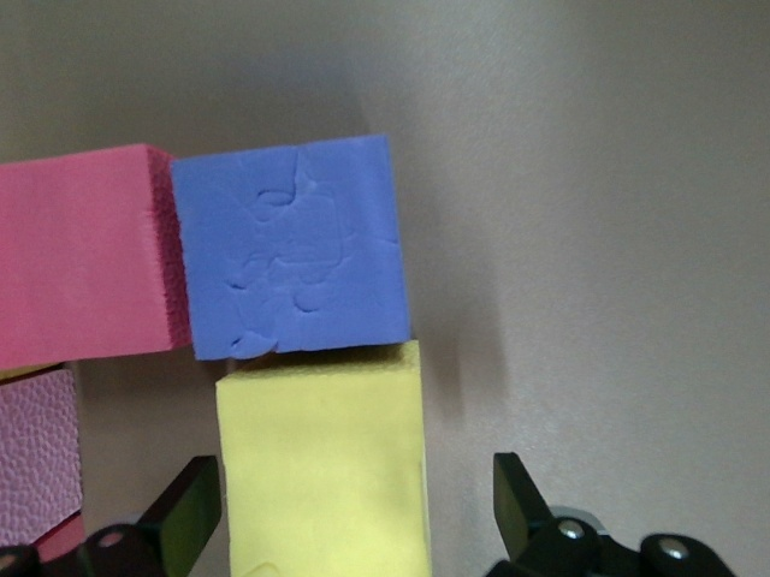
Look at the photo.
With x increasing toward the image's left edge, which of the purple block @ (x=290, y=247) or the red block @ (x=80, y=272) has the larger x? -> the red block
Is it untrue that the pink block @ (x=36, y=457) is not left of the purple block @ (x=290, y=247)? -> yes
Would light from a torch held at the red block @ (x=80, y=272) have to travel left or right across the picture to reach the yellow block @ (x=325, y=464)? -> right
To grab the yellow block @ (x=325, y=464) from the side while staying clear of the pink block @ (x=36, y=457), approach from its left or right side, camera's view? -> right
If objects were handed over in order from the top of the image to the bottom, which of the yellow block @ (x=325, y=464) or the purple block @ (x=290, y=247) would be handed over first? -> the purple block
